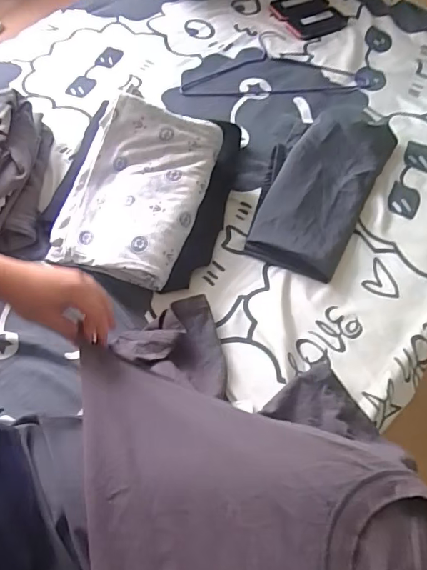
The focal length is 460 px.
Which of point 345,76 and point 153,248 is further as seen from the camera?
point 345,76

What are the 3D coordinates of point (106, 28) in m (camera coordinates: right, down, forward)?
(-0.248, -0.583, 1.038)

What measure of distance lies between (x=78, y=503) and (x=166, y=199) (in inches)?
17.64

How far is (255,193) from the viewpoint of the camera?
81.0 cm

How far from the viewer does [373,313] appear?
2.295 ft

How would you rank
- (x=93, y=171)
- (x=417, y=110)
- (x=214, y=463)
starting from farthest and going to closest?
(x=417, y=110)
(x=93, y=171)
(x=214, y=463)

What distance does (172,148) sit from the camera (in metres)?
0.73

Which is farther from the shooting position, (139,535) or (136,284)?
(136,284)

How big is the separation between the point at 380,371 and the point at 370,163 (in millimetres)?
365

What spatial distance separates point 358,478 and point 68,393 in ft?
1.19

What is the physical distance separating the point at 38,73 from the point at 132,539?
0.93 meters

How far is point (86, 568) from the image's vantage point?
357mm

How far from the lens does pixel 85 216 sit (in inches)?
27.65

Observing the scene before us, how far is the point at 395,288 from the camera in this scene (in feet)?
2.39

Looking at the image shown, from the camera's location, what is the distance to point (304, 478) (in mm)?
418

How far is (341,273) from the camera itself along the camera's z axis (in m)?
0.73

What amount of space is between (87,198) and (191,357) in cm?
30.1

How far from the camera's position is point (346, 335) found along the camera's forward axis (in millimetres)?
679

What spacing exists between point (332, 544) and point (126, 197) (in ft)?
1.68

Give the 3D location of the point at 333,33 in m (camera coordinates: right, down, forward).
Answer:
(0.257, -0.556, 1.087)

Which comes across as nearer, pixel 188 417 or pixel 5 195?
pixel 188 417

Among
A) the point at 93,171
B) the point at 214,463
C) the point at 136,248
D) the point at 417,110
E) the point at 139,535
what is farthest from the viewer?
the point at 417,110

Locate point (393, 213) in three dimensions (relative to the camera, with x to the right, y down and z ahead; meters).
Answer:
(0.284, -0.114, 0.802)
